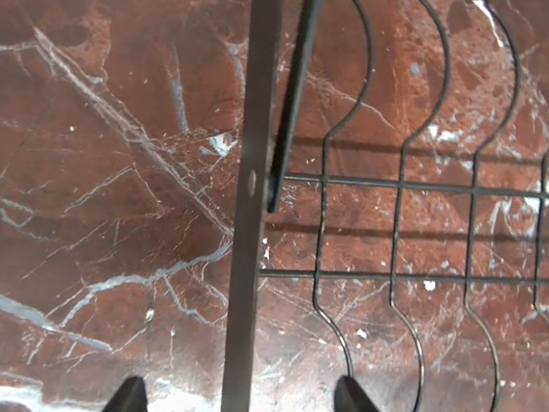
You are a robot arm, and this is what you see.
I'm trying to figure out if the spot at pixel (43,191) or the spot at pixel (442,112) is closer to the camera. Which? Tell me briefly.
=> The spot at pixel (43,191) is closer to the camera.
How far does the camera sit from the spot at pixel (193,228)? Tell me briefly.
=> The camera is 0.16 metres from the spot at pixel (193,228).
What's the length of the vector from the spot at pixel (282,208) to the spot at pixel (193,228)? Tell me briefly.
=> Looks like 0.04 metres.
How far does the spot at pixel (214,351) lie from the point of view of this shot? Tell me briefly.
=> Roughly 0.17 metres from the viewpoint.
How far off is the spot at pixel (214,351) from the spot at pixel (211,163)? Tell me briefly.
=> Close to 0.08 metres.
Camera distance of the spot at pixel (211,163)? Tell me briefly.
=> The spot at pixel (211,163) sits about 0.17 metres away.
